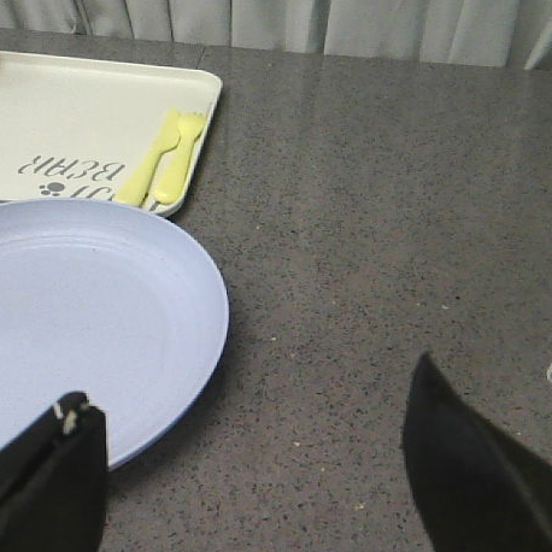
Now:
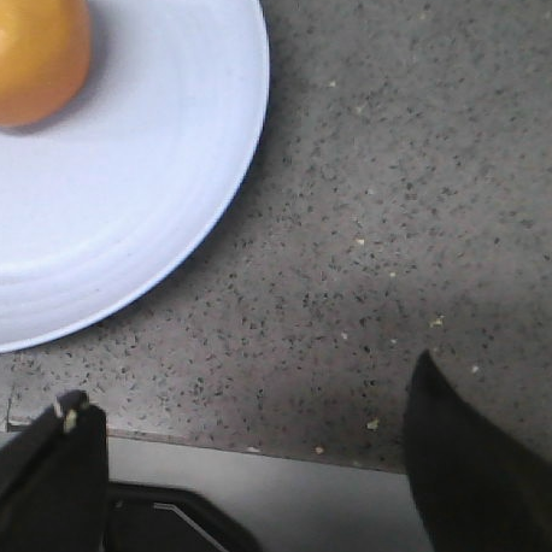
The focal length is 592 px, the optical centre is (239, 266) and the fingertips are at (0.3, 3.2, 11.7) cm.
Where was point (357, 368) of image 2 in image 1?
[297, 544]
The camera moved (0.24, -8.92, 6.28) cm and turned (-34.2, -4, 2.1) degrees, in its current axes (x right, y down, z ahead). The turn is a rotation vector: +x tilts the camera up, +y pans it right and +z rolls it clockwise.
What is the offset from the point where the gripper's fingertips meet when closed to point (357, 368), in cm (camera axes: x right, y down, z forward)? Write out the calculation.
Match in image 1: (297, 544)
Lens distortion: small
Without the rotation = (297, 544) rotated by (34.2, 4, -2.1) degrees = (337, 170)
Shift in y = 170 - 368 = -198 px
Pixels from centre = 170 - 266 = -96 px
Depth = (focal length * move down - pixels from centre * move ahead) / shift = (592 * (-8.92) - (-96) * 6.28) / (-198) = (-5280.64 - (-602.88)) / (-198) = -4677.76 / (-198) = 23.6 cm
Right of the camera = (x - centre x) * depth / focal length = (357 - 239) * 23.6 / 592 = 4.7 cm
Down from the camera = (y - centre y) * depth / focal length = (368 - 266) * 23.6 / 592 = 4.1 cm
Offset = (right, down, depth) - fingertips = (4.7, 4.1, 23.6) - (0.3, 3.2, 11.7) = (4.4, 0.9, 11.9) cm
If I closed now, would that point be between the fingertips? no
